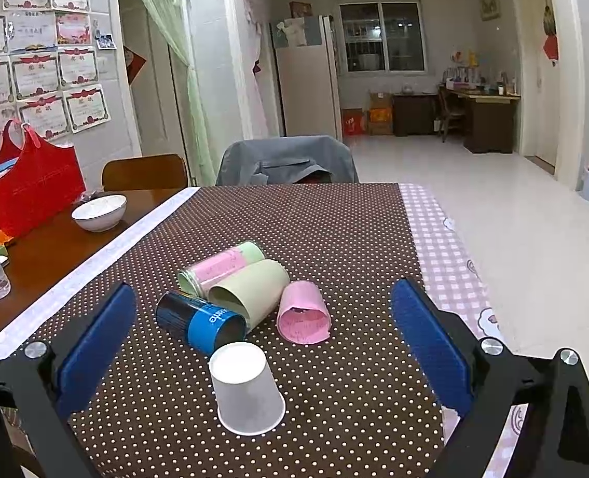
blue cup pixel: (x=202, y=321)
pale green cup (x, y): (x=249, y=293)
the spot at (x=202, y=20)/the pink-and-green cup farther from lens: spot at (x=202, y=20)
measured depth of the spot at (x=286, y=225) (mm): 720
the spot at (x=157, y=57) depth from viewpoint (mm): 2134
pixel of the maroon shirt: Not in this picture.
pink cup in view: Y.
